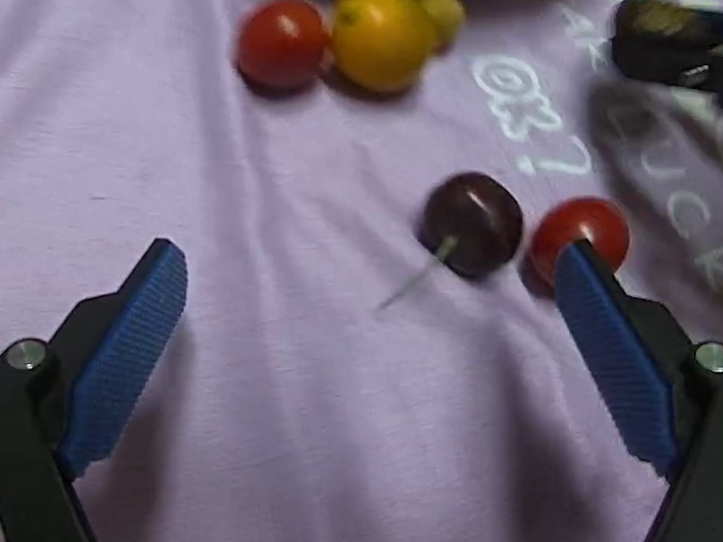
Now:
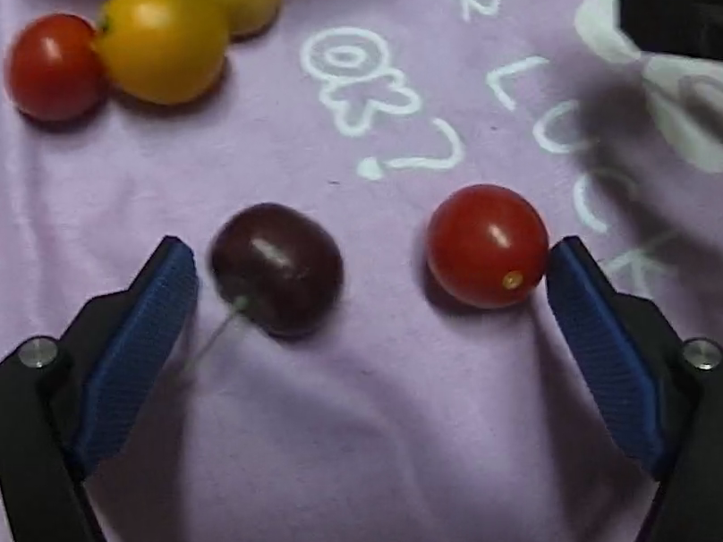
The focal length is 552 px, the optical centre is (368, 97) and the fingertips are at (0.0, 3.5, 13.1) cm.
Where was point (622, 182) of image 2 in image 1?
[699, 205]
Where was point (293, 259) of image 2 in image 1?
[496, 213]
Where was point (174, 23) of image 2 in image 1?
[401, 25]
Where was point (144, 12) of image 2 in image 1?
[375, 11]
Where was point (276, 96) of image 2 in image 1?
[456, 100]
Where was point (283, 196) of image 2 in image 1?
[481, 170]
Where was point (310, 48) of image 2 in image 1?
[479, 68]
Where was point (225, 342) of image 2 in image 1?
[425, 279]
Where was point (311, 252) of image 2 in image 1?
[511, 209]
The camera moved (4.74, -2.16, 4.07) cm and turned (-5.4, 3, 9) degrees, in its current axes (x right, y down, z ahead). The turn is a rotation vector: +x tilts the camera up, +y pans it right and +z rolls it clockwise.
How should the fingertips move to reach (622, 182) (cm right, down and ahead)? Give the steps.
In image 1: (699, 205)
Lens distortion: large, but it mostly cancels out here
Without the rotation = (699, 205) rotated by (5.4, -3, -9) degrees = (666, 101)
Parallax in y = 101 - 182 = -81 px
Pixels from centre = 101 - 97 = 4 px
Depth = (focal length × move down - pixels from centre × move ahead) / parallax = (552 × (-2.16) - 4 × 4.07) / (-81) = (-1192.32 - 16.28) / (-81) = -1208.6 / (-81) = 14.9 cm
Right of the camera ≈ 7.5 cm
Down from the camera ≈ 2.5 cm
From the fingertips = (right, down, depth) - fingertips = (7.5, 2.5, 14.9) - (0.0, 3.5, 13.1) = (7.5, -1.0, 1.8) cm
Is that point where the fingertips would close? no
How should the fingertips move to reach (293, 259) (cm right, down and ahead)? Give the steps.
In image 1: (496, 213)
Lens distortion: small
Without the rotation = (496, 213) rotated by (5.4, -3, -9) degrees = (477, 140)
Parallax in x = 477 - 293 = 184 px
Pixels from centre = 477 - 368 = 109 px
Depth = (focal length × move right - pixels from centre × move ahead) / parallax = (552 × 4.74 - 109 × 4.07) / 184 = (2616.48 - 443.63) / 184 = 2172.85 / 184 = 11.8 cm
Right of the camera ≈ -1.7 cm
Down from the camera ≈ 3.6 cm
From the fingertips = (right, down, depth) - fingertips = (-1.7, 3.6, 11.8) - (0.0, 3.5, 13.1) = (-1.7, 0.1, -1.3) cm
Is that point where the fingertips would close? yes
